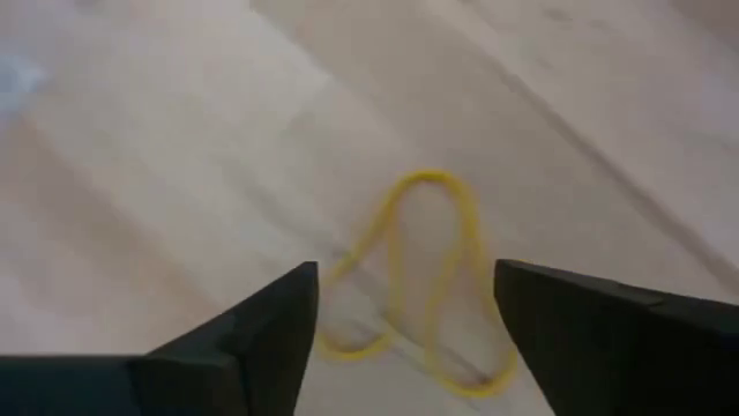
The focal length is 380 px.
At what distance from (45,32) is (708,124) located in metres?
0.245

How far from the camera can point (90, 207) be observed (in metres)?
0.136

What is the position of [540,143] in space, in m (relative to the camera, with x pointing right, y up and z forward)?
(0.060, 0.024, 0.132)

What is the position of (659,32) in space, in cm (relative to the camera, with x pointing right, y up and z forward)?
(10.4, 6.4, 13.3)

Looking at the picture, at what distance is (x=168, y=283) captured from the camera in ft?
0.437

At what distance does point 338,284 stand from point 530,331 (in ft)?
0.212

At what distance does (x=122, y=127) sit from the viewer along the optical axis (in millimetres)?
138

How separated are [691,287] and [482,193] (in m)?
0.078

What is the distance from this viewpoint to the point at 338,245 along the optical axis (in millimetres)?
132

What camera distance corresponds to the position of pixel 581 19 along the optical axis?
0.135 m

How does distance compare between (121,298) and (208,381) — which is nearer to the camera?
(208,381)

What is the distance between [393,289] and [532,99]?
0.084 m

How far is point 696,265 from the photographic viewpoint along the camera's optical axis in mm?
127

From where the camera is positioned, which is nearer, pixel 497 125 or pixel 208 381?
pixel 208 381

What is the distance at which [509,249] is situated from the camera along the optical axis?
13.0 centimetres

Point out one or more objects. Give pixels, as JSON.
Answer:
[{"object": "yellow band", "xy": [395, 277]}]

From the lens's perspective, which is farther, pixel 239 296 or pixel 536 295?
pixel 239 296

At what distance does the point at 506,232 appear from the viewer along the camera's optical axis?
0.130 metres
